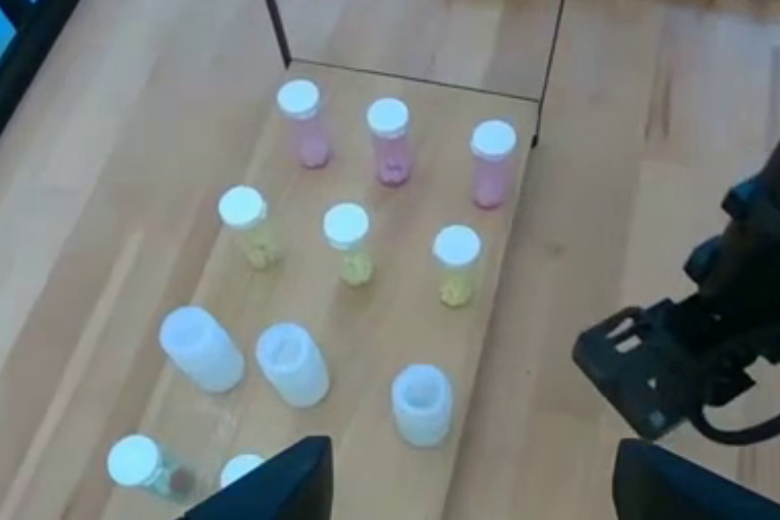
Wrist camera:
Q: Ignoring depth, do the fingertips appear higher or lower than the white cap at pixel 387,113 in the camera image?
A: lower
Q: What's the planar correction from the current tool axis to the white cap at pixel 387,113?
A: 0.028 m left, 0.060 m up
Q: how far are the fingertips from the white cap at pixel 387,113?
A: 0.357 m
